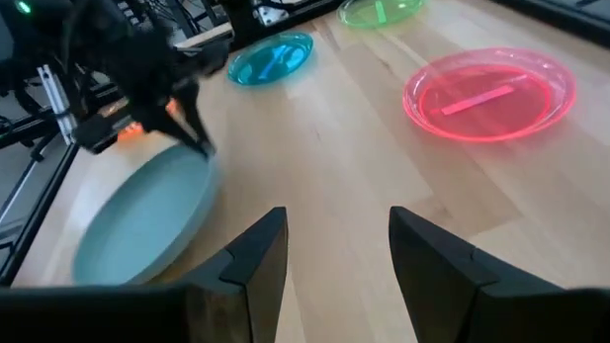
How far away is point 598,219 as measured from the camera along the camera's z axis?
0.21 meters

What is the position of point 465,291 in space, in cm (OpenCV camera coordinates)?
(3.2, 2.4, 6.3)

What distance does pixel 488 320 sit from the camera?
0.06 meters

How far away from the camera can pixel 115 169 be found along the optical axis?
18.59 inches

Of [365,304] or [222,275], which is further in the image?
[365,304]

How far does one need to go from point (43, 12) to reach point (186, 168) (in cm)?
18.7

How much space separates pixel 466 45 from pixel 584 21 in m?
0.12

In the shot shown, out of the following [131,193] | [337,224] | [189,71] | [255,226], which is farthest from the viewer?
[131,193]

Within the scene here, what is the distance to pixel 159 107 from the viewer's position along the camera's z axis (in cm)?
32.3

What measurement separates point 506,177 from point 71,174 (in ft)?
1.92

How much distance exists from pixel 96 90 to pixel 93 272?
497 millimetres

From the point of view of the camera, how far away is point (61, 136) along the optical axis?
2.024ft

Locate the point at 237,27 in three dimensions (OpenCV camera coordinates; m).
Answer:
(-0.129, -0.277, 0.617)

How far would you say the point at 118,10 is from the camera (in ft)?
0.99

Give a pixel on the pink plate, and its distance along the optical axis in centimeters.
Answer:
[490, 92], 33.1 centimeters

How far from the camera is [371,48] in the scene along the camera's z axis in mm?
473

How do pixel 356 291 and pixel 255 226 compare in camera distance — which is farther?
pixel 356 291

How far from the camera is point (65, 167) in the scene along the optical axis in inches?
20.59
